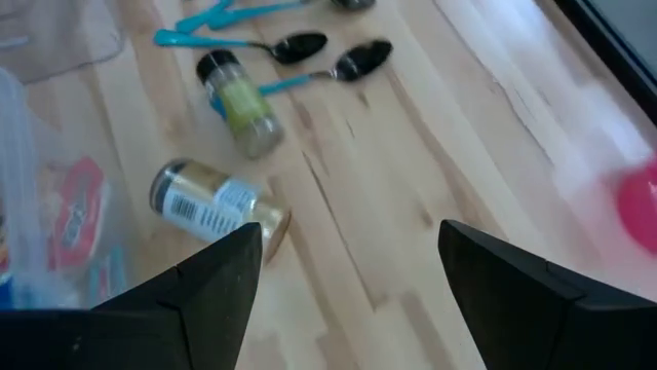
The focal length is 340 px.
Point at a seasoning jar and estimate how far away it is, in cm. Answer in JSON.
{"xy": [257, 128], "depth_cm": 31.4}
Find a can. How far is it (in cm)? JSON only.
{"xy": [201, 199], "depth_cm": 28.0}
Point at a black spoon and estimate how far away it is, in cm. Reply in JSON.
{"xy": [300, 45], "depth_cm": 36.7}
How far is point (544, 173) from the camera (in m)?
0.358
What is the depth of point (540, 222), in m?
0.345
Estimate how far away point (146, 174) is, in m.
0.343
